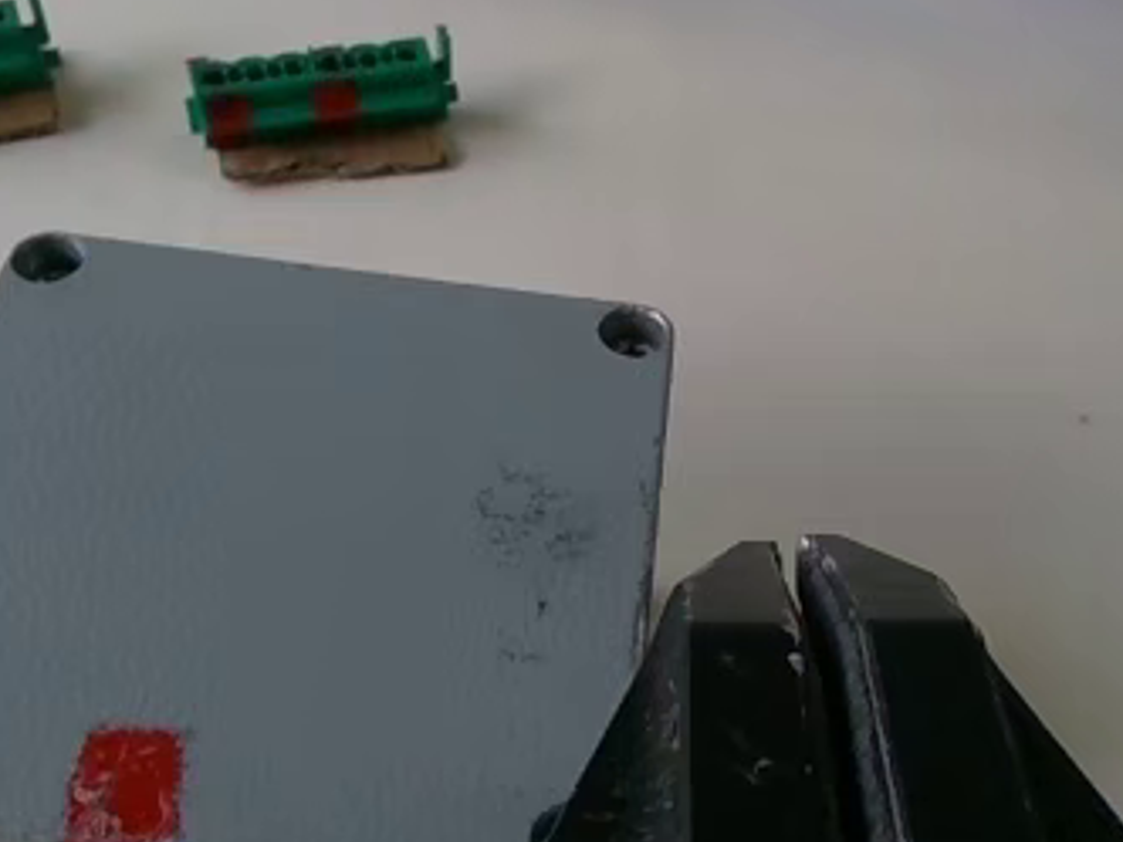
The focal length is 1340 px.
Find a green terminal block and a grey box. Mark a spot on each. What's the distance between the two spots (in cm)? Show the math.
Green terminal block: at (377, 82), depth ≈ 24.7 cm
Grey box: at (228, 630), depth ≈ 12.5 cm
Difference across the image ≈ 8.9 cm
Depth difference = 24.7 - 12.5 = 12.2 cm
Distance = sqrt(difference across the image^2 + depth difference^2) = sqrt(8.9^2 + 12.2^2) = 15.1 cm
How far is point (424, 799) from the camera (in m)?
0.117
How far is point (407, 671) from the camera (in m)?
0.124
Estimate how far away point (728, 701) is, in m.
0.072
